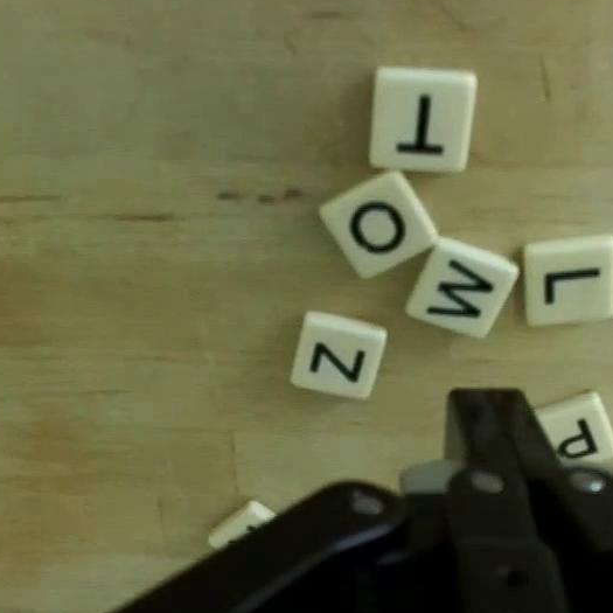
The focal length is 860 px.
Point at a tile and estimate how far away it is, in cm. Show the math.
Location: (375, 217)
Edges: (338, 246), (419, 202)
Span in the image = sqrt((419 - 338)^2 + (246 - 202)^2) = 92 px
Real span ≈ 1.9 cm
Distance = focal length * real span / span in the image = 860 * 1.9 / 92 = 17.8 cm
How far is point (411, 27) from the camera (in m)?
0.16
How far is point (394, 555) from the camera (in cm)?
11.9
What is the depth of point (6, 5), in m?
0.16
